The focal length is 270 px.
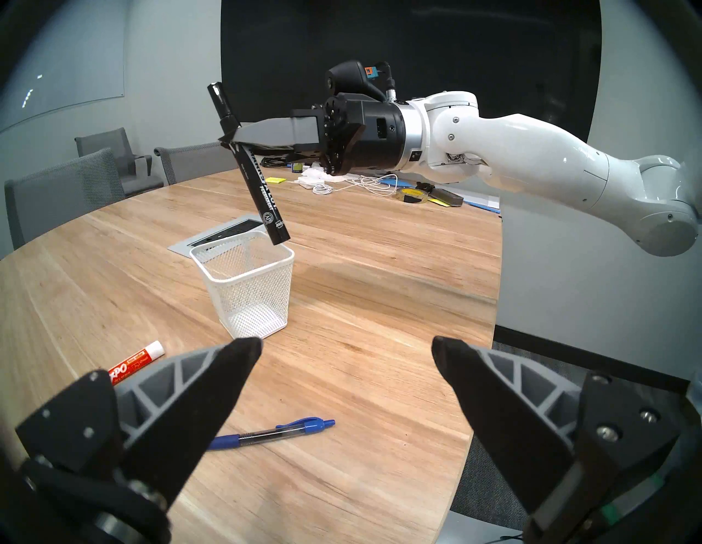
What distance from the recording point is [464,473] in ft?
2.774

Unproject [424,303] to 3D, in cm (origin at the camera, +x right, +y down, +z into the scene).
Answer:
(12.0, 5.3, 42.1)

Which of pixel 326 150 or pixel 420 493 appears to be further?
pixel 326 150

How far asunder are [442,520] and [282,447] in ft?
0.486

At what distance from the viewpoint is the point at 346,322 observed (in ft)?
1.218

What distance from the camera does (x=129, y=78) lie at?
1656mm

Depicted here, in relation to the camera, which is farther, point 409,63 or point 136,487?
point 409,63

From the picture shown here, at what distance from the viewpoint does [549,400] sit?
59mm

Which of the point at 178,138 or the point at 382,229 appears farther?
the point at 178,138

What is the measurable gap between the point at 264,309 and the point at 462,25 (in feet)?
3.608

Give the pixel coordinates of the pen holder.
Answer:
(243,285)

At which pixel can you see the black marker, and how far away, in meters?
(252, 172), 0.243 meters

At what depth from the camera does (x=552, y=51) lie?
65.6cm

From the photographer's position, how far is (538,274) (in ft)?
3.809

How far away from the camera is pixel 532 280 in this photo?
1.183m

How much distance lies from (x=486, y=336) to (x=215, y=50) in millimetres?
1889

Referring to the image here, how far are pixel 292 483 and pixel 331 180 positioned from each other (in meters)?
1.064

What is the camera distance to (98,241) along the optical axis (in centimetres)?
53.4

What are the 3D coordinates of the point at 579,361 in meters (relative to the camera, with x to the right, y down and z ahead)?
(1.226, 0.486, 1.227)
